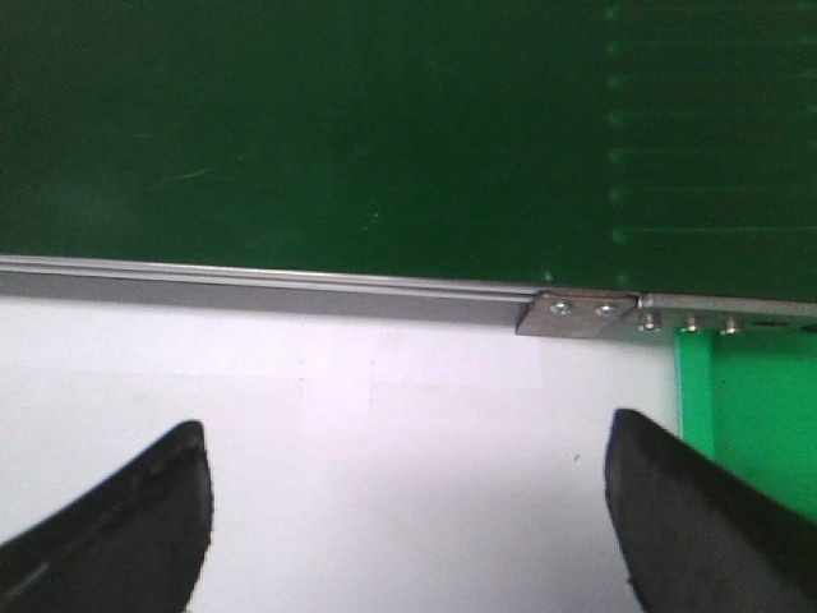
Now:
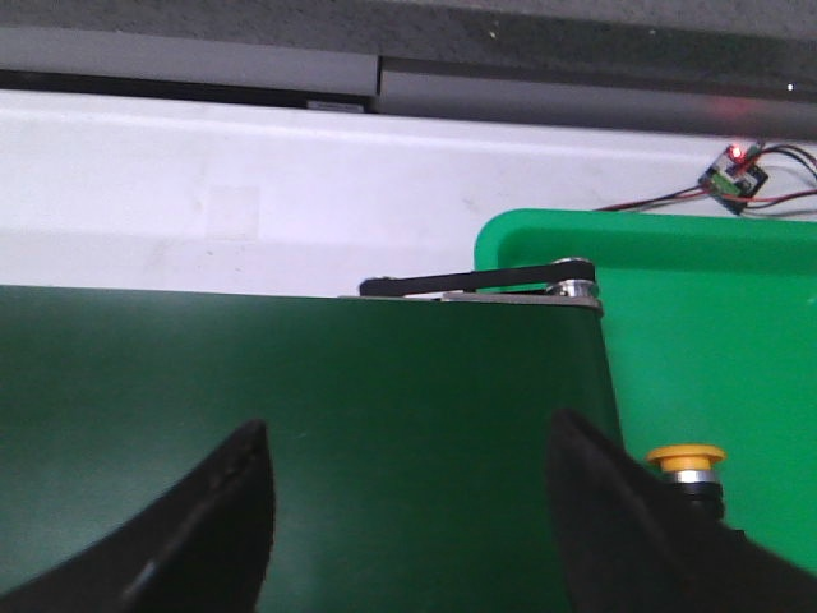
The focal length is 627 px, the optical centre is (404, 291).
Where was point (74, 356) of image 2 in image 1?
out of view
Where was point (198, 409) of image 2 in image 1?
[364, 47]
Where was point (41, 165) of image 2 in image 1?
out of view
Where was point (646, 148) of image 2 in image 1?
out of view
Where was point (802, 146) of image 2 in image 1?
out of view
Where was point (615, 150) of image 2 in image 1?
out of view
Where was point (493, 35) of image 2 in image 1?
out of view
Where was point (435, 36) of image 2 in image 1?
out of view
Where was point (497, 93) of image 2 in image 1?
out of view
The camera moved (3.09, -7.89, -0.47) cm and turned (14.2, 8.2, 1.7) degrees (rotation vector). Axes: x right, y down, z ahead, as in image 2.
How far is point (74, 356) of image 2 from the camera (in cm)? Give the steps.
Same point in image 1: out of view, so can't triangulate
Depth by eye ≈ 26.2 cm
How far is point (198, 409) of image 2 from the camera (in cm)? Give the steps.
Same point in image 1: (364, 47)
Lens distortion: small
Corrected for the turn = (364, 47) rotated by (-14.2, -8.2, -1.7) degrees = (273, 213)
Disparity in y = 213 - 409 = -196 px
Pixels from centre = 213 - 291 = -78 px
Depth = (focal length · move down - pixels from centre · move ahead) / disparity = (627 · (-7.89) - (-78) · (-0.47)) / (-196) = (-4947.03 - 36.66) / (-196) = -4983.69 / (-196) = 25.4 cm
